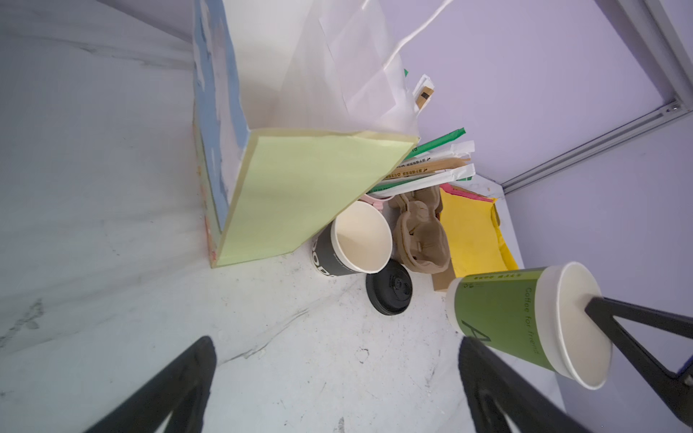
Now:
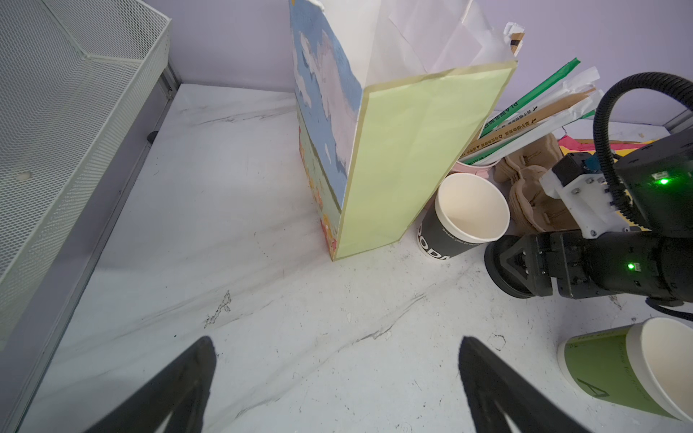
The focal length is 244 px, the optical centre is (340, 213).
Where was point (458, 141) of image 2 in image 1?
[358, 189]
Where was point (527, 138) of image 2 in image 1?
[418, 183]
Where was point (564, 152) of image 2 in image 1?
[442, 194]
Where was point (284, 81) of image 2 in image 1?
[188, 27]
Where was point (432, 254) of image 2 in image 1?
[321, 271]
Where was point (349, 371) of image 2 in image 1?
hidden
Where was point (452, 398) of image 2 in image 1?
[313, 412]
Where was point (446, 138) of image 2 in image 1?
[347, 184]
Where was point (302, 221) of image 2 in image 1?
[179, 214]
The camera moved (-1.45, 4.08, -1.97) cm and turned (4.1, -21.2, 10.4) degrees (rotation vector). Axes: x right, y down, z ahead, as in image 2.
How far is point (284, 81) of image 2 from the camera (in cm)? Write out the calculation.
Same point in image 1: (188, 27)
Lens distortion: small, but non-square pixels can throw off triangulation
Depth ≈ 53.4 cm
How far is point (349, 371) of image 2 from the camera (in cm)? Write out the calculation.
Same point in image 1: hidden, so can't triangulate
Depth ≈ 30.0 cm
